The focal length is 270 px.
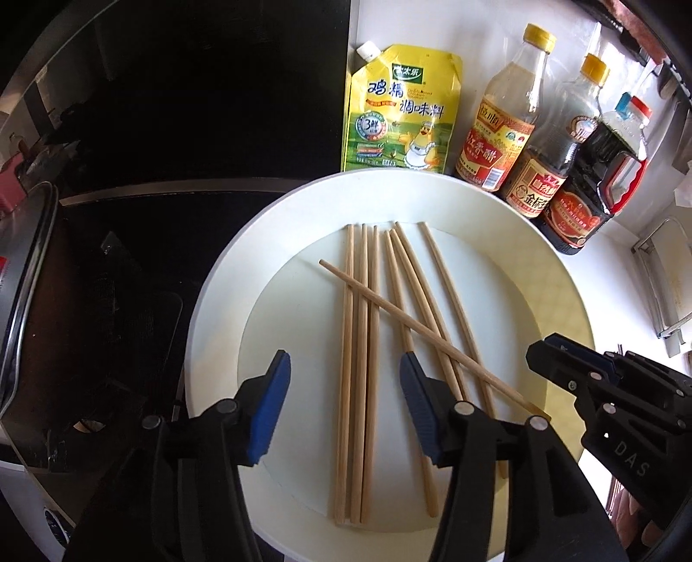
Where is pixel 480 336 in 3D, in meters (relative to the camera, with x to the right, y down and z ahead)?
(0.111, 0.038, 0.197)

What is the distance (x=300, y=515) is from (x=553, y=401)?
0.708ft

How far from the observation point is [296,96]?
193mm

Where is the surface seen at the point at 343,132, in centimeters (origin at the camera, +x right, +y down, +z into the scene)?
(-0.2, -15.6, 23.1)

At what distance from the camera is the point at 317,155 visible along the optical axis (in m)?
0.25

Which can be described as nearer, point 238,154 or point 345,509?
point 345,509

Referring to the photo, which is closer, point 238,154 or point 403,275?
point 403,275

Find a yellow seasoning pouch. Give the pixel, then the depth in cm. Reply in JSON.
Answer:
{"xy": [402, 116], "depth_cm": 25.0}

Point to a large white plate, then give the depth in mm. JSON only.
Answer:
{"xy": [557, 302], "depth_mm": 179}

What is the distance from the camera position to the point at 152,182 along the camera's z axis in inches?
11.27

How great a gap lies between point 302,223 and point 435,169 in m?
0.20

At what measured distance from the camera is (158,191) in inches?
11.37

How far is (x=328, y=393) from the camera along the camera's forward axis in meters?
0.17

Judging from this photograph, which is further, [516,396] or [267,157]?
[267,157]

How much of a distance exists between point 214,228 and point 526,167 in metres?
0.36

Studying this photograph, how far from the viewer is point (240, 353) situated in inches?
7.04

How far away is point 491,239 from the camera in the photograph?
219mm

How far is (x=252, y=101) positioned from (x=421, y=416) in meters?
0.28

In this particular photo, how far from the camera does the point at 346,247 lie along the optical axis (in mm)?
224
